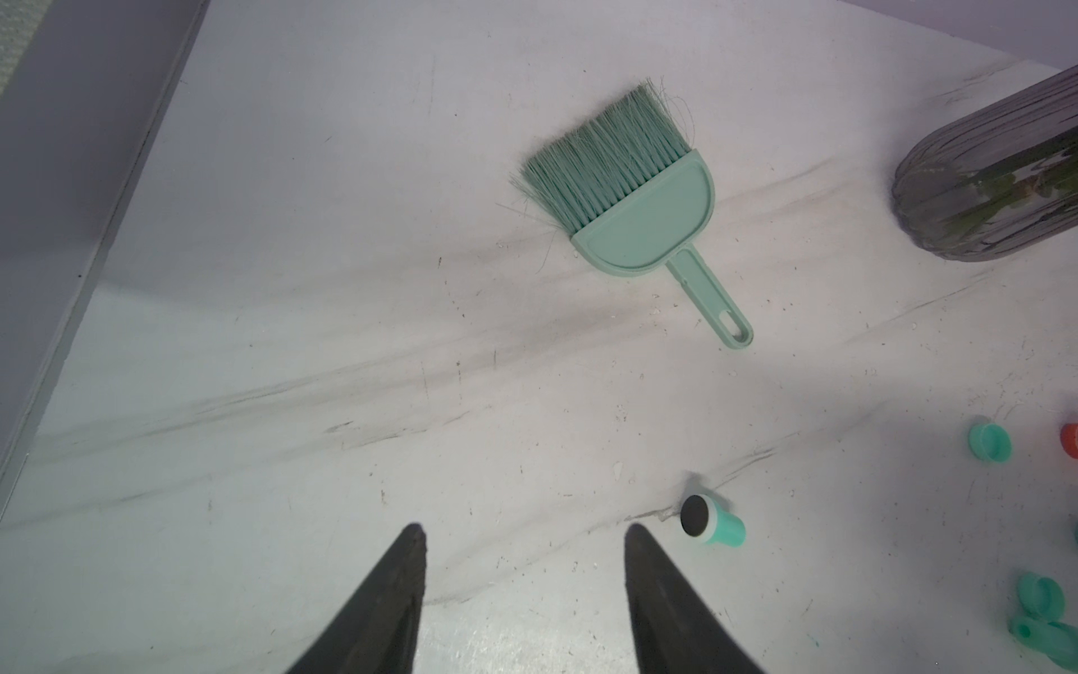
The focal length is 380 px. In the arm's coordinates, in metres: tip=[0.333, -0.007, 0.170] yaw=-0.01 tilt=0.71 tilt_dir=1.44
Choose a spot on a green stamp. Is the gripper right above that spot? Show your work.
Green stamp: pixel (711, 524)
Where the gripper would land: (506, 475)
Error right in the image ≈ 0.122 m
Error up in the image ≈ -0.025 m
Image right, in the arm's axes = (cos(yaw), sin(yaw)) = (cos(-0.01), sin(-0.01)) = (1.000, -0.010)
Image up, in the arm's axes = (-sin(yaw), cos(yaw)) = (0.010, 1.000)
Move = error right × image right + error up × image up = 0.122 × (1.000, -0.010) + (-0.025) × (0.010, 1.000) = (0.122, -0.026) m
Goal = tip + move = (0.333, -0.007) + (0.122, -0.026) = (0.455, -0.033) m
Distance to move = √(0.122² + (-0.026)²) = 0.125 m
Lined up (within 0.02 m)? 0.125 ≥ 0.02, so no
